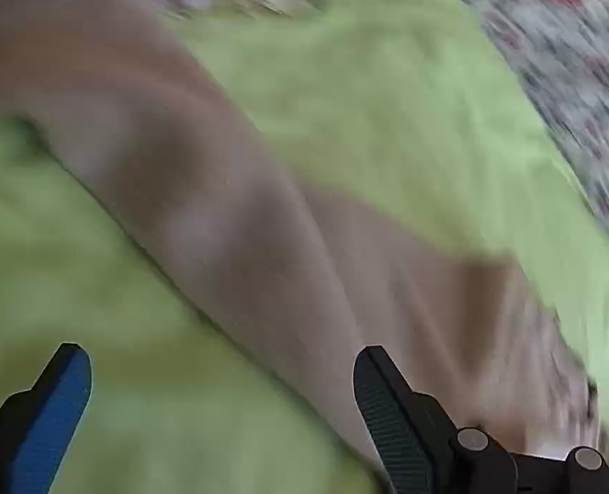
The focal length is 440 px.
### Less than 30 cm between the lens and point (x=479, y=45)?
No

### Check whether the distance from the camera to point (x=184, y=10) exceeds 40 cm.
No

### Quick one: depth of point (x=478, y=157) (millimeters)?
392 mm

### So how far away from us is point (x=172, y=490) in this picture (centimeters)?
14.7 cm

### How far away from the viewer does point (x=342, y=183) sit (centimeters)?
28.4 cm

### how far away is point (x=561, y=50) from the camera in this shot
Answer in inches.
14.3 in

